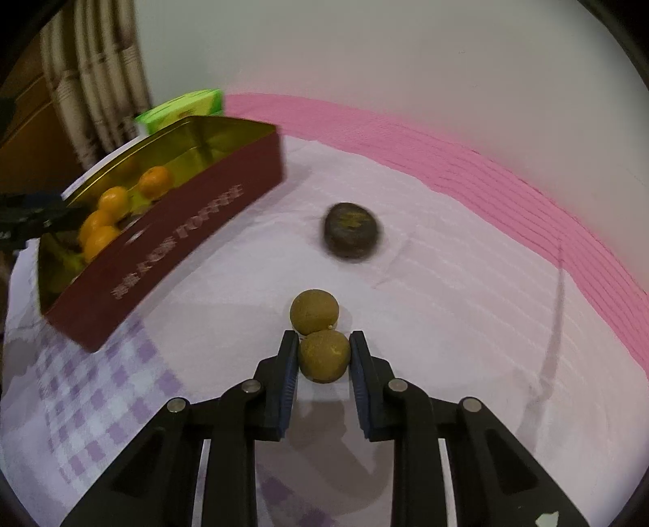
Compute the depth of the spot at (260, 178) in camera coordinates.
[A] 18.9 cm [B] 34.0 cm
[A]
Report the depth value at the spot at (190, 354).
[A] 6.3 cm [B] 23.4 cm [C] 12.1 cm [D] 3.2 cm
[C]
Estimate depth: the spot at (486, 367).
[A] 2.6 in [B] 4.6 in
[B]
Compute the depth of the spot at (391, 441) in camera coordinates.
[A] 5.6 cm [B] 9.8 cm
[B]
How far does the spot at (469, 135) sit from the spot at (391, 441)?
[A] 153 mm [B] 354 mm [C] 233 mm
[B]
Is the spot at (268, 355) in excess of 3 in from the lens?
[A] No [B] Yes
[B]
